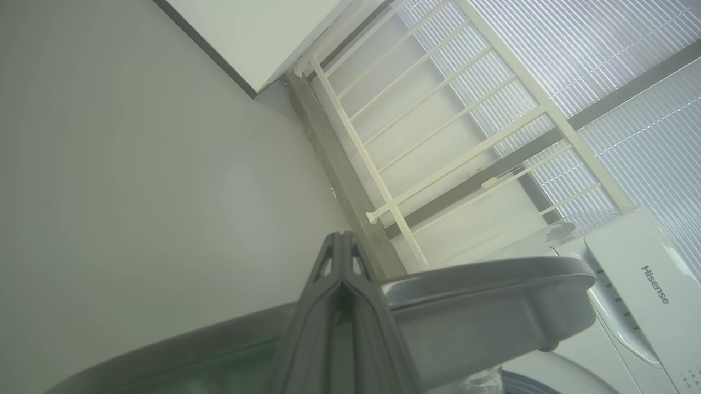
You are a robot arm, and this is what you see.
1. How far away from the viewer does the point at 452,151 sit?
A) 229.7 cm
B) 392.7 cm
C) 134.4 cm
D) 78.6 cm
C
2. What distance separates the point at 160,277 from the camera?
A) 99.9 cm
B) 61.2 cm
B
3. quick check: the point at 209,202 or the point at 632,104 closer to cam?
A) the point at 632,104
B) the point at 209,202
B
4. Estimate how far the point at 223,22 lies from the point at 632,104 in the physical scene.
A) 132.5 cm
B) 189.4 cm
B
5. How far apart are the point at 160,277 and the point at 354,157 in real space, point to point?
A) 240.3 cm
B) 473.9 cm
C) 121.9 cm
D) 934.6 cm
C
6. Please tell me the depth of the point at 180,116 as seen from the camera.
A) 55.1 cm
B) 93.4 cm
B
7. Would the point at 223,22 be farther from the viewpoint than the point at 354,157?
A) Yes
B) No
B
8. Not the pixel distance, the real one: how far is the point at 452,151 from the point at 209,202?
A) 111.8 cm
B) 28.1 cm
C) 223.1 cm
D) 56.1 cm
A
